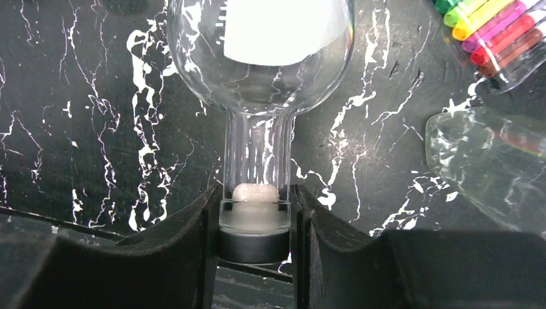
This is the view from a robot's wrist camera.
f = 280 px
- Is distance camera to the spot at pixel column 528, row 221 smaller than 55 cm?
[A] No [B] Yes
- B
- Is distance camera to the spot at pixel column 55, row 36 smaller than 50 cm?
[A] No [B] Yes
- B
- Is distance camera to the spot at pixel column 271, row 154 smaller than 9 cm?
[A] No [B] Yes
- A
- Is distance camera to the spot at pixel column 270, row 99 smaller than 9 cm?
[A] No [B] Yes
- A
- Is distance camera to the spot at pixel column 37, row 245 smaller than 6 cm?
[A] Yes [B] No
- A
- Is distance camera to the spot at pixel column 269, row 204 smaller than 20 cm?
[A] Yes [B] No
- A
